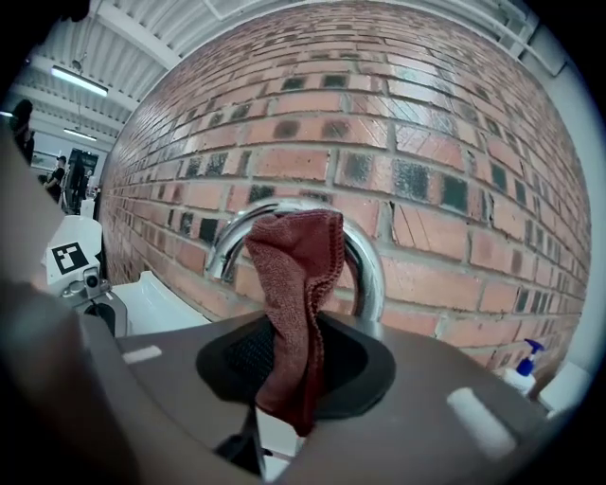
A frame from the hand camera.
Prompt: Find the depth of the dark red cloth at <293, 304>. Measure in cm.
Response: 8.3 cm

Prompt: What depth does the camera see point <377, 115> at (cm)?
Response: 16.0 cm

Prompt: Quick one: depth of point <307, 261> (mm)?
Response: 92 mm

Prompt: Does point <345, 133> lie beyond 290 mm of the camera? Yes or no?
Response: no

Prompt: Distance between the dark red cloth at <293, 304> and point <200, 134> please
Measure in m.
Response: 0.412 m

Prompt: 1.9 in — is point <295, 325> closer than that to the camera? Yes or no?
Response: no

